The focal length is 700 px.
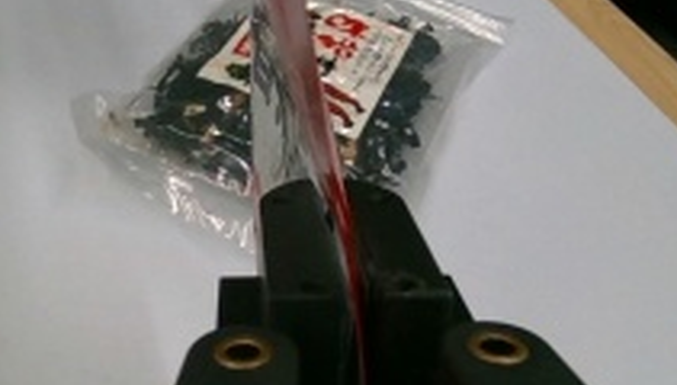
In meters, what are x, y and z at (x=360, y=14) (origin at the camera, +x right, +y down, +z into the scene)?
(0.014, -0.120, 0.475)

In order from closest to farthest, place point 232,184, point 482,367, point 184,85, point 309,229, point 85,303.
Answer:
1. point 482,367
2. point 309,229
3. point 85,303
4. point 232,184
5. point 184,85

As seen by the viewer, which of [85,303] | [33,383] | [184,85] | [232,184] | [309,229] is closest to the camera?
[309,229]

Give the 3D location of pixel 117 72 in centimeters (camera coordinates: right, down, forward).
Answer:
(-14.1, -7.7, 43.3)

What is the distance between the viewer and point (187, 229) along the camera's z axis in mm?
360

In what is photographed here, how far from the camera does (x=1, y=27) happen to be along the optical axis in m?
0.446

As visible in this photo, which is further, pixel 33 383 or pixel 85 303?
pixel 85 303

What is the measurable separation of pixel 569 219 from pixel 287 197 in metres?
0.324

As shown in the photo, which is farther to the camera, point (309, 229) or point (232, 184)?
point (232, 184)

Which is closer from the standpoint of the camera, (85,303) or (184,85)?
(85,303)

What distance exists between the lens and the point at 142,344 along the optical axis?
12.33 inches

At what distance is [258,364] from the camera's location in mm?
69

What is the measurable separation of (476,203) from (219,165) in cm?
14.6

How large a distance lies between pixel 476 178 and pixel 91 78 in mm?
243

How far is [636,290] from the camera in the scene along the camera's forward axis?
0.378 m

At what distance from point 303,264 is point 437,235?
0.990 ft

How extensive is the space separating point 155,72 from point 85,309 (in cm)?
16.0

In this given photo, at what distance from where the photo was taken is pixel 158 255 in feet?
1.139

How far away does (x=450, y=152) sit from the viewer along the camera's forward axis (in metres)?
0.427

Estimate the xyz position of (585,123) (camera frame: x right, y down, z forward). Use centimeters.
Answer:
(15.6, -4.4, 46.2)

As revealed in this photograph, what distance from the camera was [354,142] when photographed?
1.278ft

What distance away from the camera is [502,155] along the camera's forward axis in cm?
43.0

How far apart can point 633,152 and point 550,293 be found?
0.133 m
